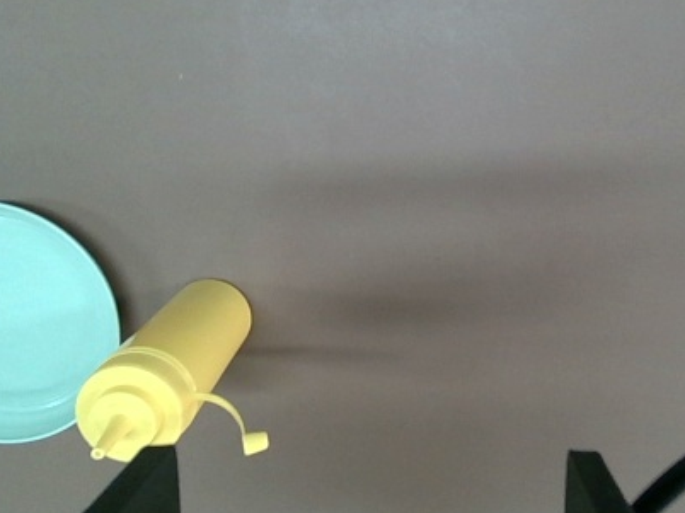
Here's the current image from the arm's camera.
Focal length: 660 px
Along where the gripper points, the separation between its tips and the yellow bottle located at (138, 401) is 192 millimeters.
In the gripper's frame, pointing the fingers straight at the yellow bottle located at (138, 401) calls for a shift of 143 millimeters left and 60 millimeters down.
